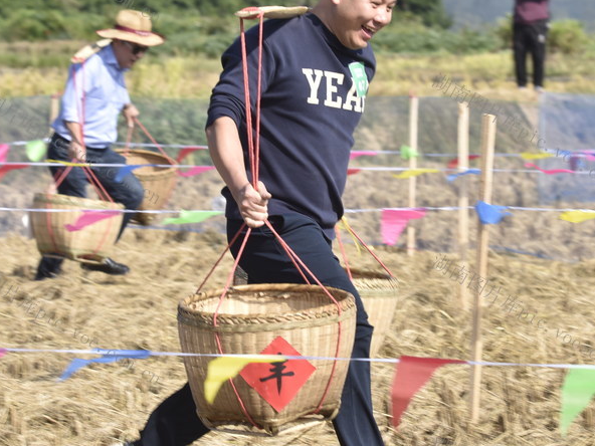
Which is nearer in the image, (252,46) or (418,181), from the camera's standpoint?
(252,46)

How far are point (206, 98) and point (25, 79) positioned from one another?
478 cm

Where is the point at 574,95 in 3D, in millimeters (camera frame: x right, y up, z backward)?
(3343, 1535, -27601)

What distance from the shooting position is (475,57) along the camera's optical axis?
1852 inches

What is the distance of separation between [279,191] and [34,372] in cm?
397

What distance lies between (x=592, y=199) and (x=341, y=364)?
631 inches

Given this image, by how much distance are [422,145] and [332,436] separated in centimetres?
1762

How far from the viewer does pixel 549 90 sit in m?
34.3

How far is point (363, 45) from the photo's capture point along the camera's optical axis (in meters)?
7.46

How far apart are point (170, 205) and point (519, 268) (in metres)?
5.93

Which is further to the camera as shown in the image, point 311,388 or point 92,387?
point 92,387

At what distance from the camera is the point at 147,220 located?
16573 millimetres

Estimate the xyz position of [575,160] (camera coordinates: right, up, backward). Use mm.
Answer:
(2427, 549, -19976)

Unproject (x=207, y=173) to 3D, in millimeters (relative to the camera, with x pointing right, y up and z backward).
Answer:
(-925, 512, -23552)

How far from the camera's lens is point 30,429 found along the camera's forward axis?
9377mm

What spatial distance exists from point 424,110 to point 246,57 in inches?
808

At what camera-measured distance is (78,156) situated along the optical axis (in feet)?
46.8

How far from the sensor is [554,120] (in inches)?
1021

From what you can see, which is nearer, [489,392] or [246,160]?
[246,160]

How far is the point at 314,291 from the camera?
7115 millimetres

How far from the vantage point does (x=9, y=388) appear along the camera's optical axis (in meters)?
10.3

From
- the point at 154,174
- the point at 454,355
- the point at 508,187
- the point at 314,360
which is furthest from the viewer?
the point at 508,187

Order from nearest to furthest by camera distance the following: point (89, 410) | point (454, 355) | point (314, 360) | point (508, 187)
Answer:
point (314, 360), point (89, 410), point (454, 355), point (508, 187)
